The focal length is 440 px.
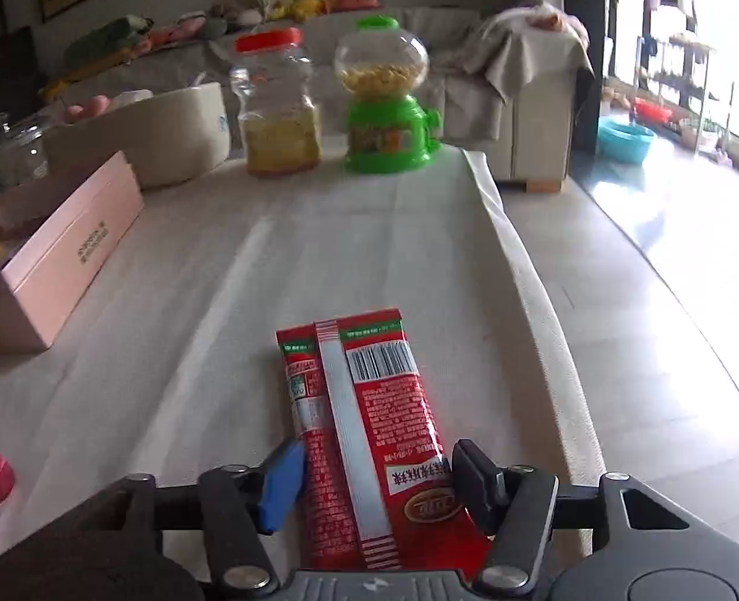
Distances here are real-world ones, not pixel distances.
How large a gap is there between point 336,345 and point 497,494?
99 mm

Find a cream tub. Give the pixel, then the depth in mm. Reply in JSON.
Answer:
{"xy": [165, 130], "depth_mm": 393}

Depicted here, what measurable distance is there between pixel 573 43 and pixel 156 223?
145.7 cm

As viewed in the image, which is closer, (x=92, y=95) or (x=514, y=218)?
(x=514, y=218)

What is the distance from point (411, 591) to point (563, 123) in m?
1.673

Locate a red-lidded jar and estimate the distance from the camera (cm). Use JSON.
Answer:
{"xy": [276, 106], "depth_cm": 38.0}

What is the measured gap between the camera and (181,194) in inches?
15.84

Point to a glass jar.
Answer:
[6, 154]

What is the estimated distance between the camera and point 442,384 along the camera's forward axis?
0.187m

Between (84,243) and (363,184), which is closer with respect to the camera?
(84,243)

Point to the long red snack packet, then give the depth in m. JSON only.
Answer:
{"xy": [363, 418], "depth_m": 0.143}

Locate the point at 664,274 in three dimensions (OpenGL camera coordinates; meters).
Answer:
(0.914, 0.106, -1.142)

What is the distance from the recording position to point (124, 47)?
169.0cm

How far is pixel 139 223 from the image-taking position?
0.365 m

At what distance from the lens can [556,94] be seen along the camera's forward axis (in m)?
1.330

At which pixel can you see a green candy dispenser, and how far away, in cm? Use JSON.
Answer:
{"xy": [384, 101], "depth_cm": 37.0}

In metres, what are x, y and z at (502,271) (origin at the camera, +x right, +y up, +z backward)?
(0.076, 0.018, -0.243)

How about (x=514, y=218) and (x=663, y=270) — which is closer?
(x=663, y=270)

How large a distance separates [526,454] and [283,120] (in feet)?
1.164

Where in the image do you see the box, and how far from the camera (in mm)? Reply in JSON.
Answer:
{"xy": [47, 254], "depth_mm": 246}

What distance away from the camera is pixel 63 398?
19.8cm

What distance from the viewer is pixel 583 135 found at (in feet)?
6.172

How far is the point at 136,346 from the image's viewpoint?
22.7 centimetres
